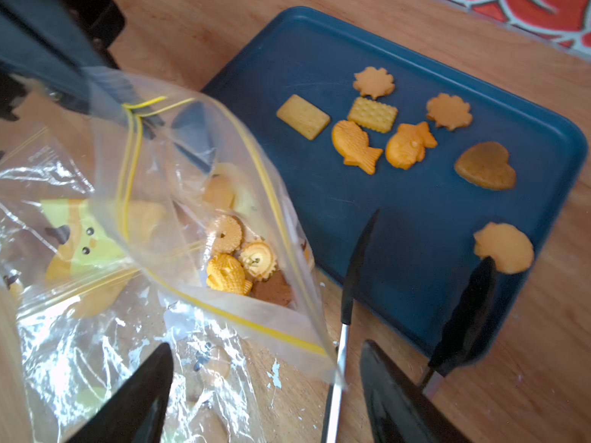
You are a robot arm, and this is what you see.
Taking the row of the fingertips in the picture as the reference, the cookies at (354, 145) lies above it.
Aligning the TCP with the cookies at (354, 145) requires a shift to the right.
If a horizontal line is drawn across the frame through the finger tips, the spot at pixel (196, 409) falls below it.
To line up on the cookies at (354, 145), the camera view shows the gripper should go up.
